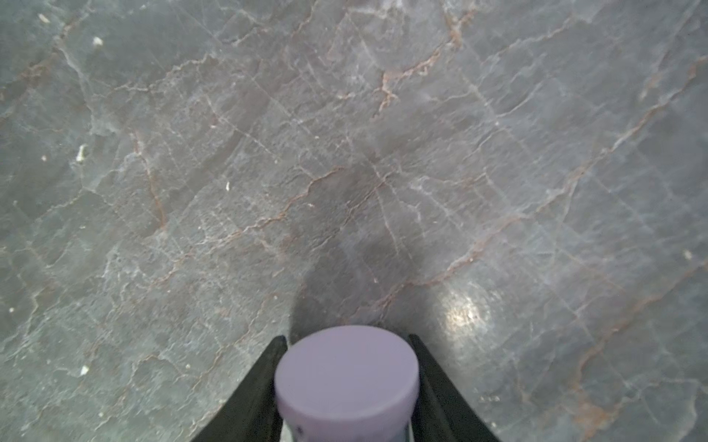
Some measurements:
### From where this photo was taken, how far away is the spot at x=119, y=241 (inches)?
Approx. 4.4 inches.

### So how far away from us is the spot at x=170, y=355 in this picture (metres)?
Approx. 0.112 metres.

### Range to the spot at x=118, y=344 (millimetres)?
Approx. 115 millimetres.

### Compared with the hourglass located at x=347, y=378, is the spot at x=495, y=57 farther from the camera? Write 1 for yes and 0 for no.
1

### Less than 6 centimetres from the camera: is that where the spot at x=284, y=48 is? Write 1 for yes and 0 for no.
0

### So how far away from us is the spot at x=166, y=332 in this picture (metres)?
Approx. 0.111 metres.

